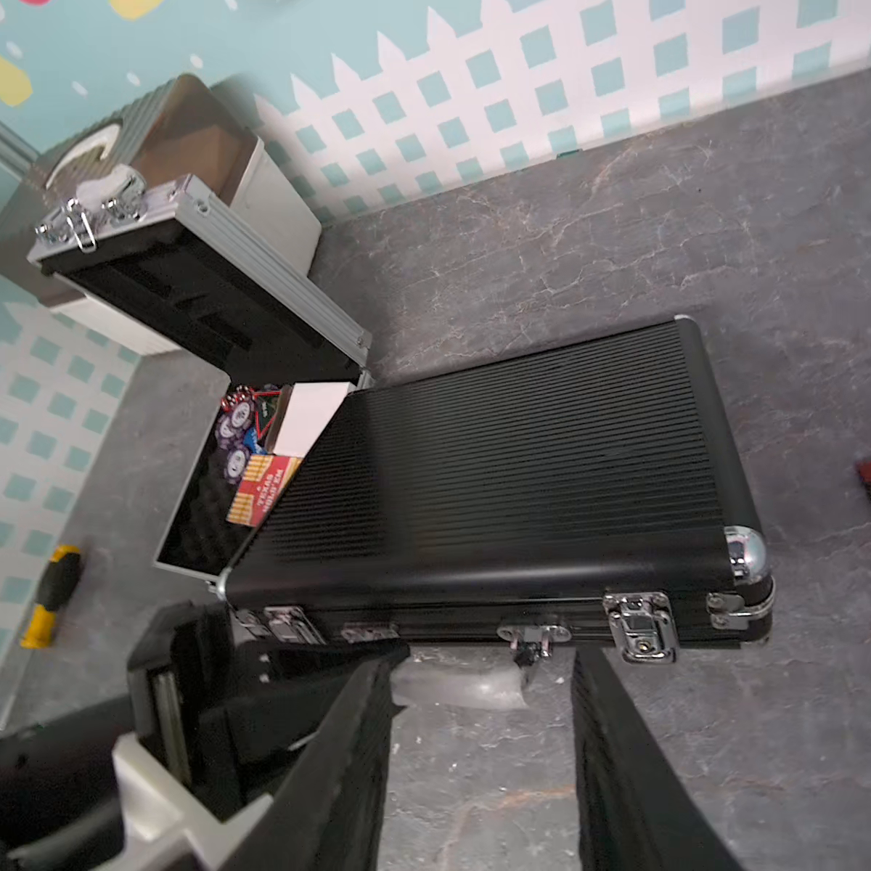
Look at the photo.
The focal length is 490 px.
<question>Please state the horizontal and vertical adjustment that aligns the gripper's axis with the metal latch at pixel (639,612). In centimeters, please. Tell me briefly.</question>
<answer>Go 7 cm right and 6 cm down.</answer>
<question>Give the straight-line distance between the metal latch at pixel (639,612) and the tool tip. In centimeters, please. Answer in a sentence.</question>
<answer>Measured at the fingertips, my distance to the metal latch at pixel (639,612) is 12 cm.</answer>
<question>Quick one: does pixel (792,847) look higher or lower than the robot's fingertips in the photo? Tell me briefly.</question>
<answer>In the photo, pixel (792,847) appears lower than the robot's fingertips.</answer>
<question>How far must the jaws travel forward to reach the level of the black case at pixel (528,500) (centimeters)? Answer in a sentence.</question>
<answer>The along-axis distance from the fingertips to the black case at pixel (528,500) works out to 13 cm.</answer>
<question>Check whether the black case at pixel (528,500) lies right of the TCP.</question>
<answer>yes</answer>
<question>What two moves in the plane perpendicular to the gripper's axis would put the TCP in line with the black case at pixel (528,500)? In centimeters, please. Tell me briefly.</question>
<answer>Shift 3 cm right and 5 cm down.</answer>
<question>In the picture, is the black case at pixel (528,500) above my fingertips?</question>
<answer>Yes.</answer>
